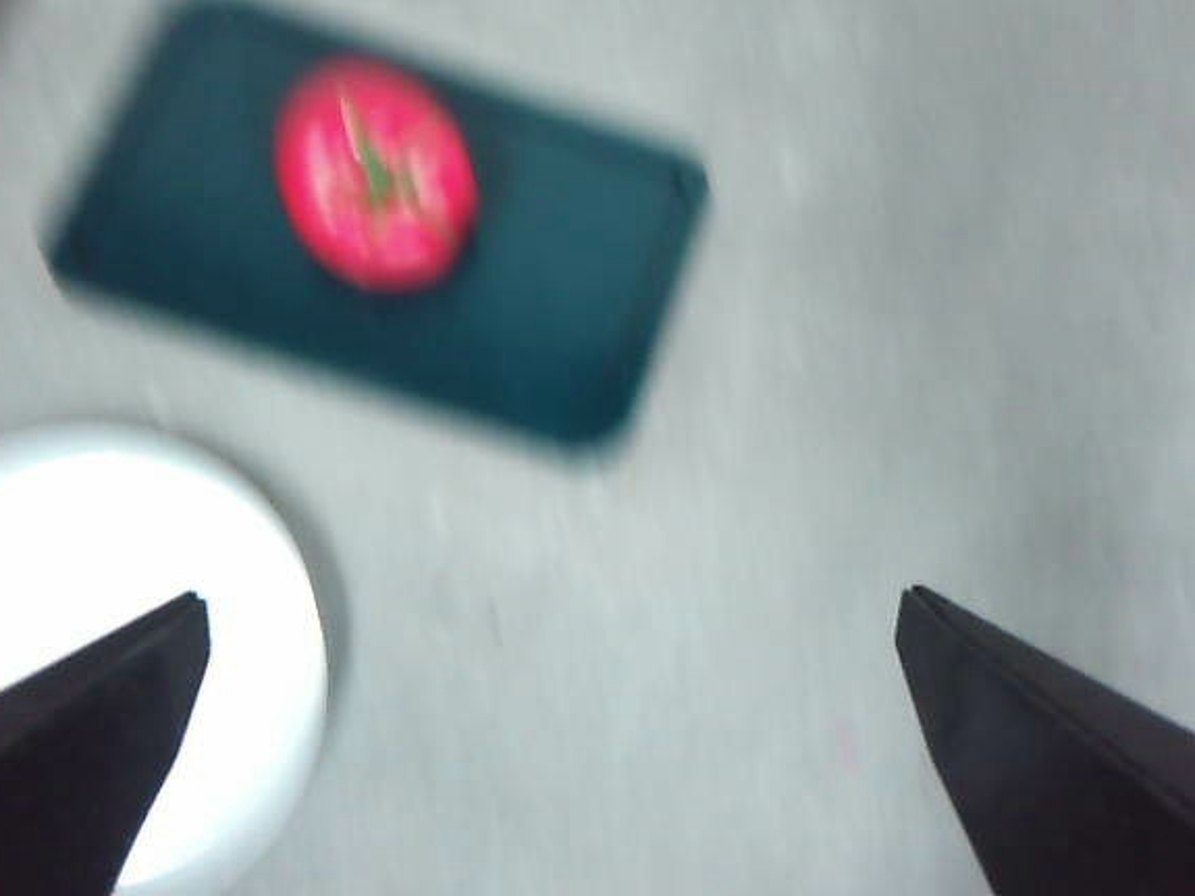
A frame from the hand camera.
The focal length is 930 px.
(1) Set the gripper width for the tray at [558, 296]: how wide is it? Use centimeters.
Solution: approximately 14.7 cm
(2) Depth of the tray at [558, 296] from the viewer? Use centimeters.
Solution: approximately 42.6 cm
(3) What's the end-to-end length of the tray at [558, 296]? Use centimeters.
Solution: approximately 26.0 cm
